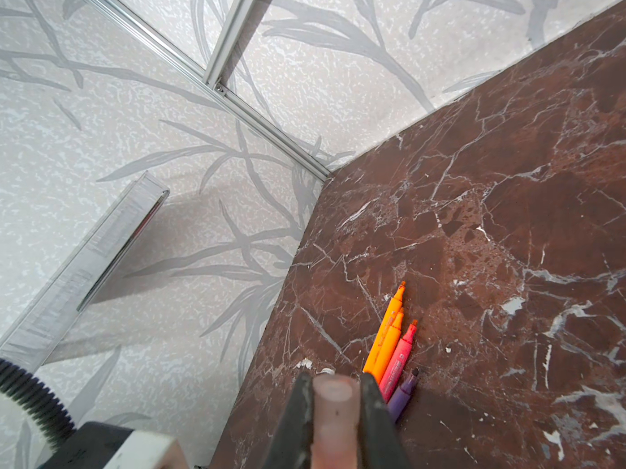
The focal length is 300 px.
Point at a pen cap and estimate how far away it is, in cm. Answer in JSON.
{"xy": [334, 426], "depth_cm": 7.0}
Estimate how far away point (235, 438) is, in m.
0.556
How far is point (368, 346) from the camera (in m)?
0.411
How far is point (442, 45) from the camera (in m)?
0.529
